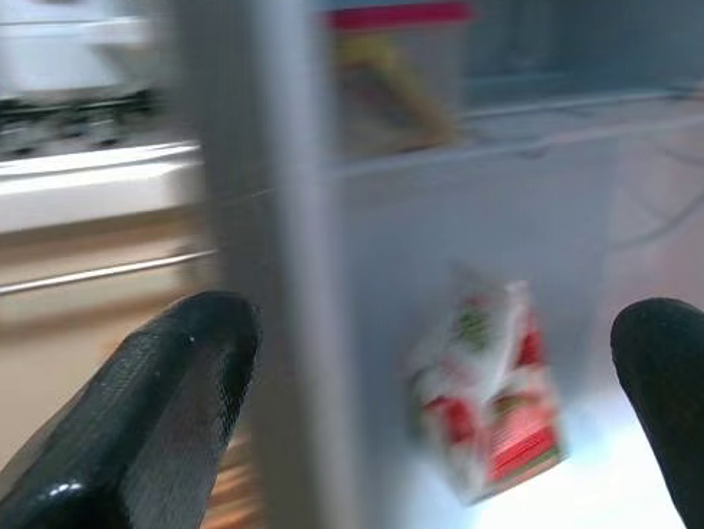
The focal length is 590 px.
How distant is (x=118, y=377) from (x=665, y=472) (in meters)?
0.079

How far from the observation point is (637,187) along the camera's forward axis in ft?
1.424

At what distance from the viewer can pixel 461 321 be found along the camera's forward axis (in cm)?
33.8

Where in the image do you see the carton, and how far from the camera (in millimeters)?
(489, 396), 317 millimeters

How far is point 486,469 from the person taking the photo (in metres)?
0.313

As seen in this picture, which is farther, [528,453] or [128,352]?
[528,453]

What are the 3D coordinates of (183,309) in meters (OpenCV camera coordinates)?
(-0.024, 0.006, 0.086)

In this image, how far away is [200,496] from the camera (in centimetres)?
8.2

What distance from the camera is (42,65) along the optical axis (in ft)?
2.944

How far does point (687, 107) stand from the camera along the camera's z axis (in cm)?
40.5

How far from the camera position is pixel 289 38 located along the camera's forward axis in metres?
0.148

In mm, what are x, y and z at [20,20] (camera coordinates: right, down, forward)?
(-471, -348, 863)

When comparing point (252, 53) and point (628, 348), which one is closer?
point (628, 348)

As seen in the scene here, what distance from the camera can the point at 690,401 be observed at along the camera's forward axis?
3.02 inches

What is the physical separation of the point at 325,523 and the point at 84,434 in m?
0.175

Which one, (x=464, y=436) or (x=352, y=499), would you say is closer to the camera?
(x=352, y=499)

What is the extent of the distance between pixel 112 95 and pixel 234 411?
3.061 feet

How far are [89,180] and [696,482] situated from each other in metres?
0.685
